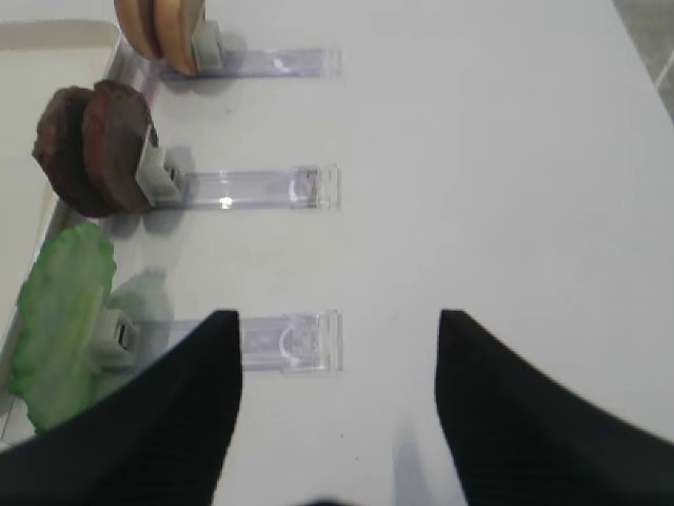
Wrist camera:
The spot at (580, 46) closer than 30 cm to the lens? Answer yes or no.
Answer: No
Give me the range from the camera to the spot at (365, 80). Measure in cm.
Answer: 46.3 cm
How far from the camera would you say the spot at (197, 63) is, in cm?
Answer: 45.5 cm
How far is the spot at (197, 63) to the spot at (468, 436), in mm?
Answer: 430 mm
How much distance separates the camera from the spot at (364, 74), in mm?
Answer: 468 mm
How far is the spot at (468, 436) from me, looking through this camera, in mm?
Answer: 99 mm
